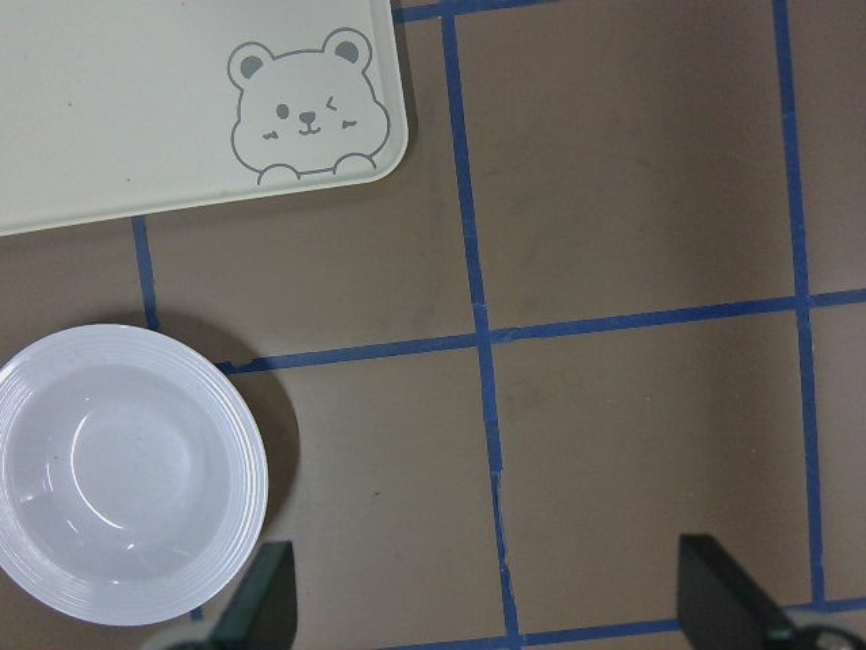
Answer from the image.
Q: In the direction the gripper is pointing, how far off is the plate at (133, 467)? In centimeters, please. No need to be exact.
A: Around 31 centimeters to go.
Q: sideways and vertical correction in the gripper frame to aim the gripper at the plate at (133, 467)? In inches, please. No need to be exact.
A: Move 10 inches left and 3 inches down.
